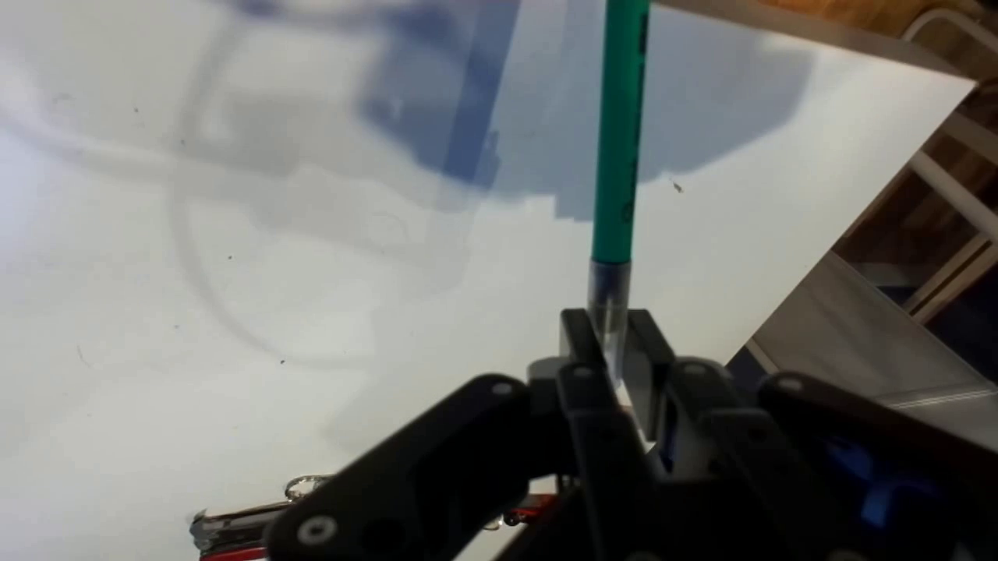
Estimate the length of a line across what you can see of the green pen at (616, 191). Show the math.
Physical size ≈ 1.0 cm
Opposite edges: (596, 190), (635, 193)
Apparent size = √((635 − 596)² + (193 − 190)²) = 39 px
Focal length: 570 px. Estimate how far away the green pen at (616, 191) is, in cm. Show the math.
Distance from the camera = focal length × physical size / apparent size = 570 × 1.0 / 39 = 14.6 cm
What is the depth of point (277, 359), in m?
0.257
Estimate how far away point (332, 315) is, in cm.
24.4
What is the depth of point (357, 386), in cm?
28.5
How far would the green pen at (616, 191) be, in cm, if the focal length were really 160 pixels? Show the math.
Distance from the camera = focal length × physical size / apparent size = 160 × 1.0 / 39 = 4.1 cm
